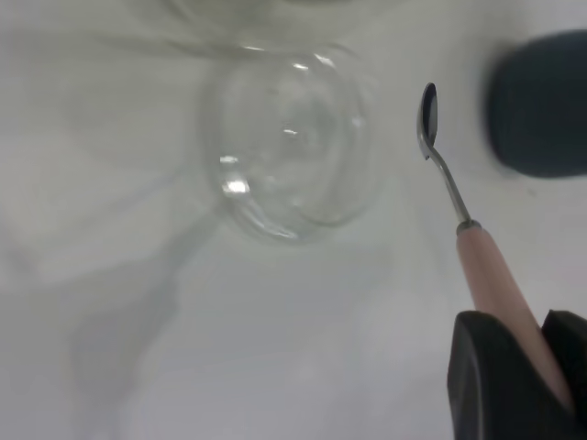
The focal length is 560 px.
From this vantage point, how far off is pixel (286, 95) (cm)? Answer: Maybe 25.5 centimeters.
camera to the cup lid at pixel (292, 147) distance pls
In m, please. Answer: About 0.257 meters.
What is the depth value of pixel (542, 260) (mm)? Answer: That's 431 millimeters.
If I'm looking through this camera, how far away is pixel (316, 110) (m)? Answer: Approximately 0.268 meters.
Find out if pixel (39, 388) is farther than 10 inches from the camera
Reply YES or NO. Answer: NO.
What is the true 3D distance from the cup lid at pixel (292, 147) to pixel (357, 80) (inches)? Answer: I get 2.3 inches.
